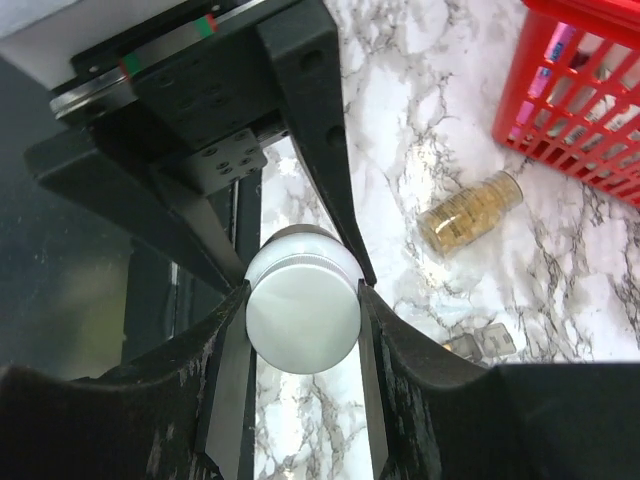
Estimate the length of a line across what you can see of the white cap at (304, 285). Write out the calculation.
Real size ≈ 5.1 cm
Opposite edges: (304, 233), (304, 373)
Apparent size = 373 - 233 = 140 px
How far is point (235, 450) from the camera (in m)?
0.10
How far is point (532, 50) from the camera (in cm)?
25.6
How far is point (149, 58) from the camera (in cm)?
10.9
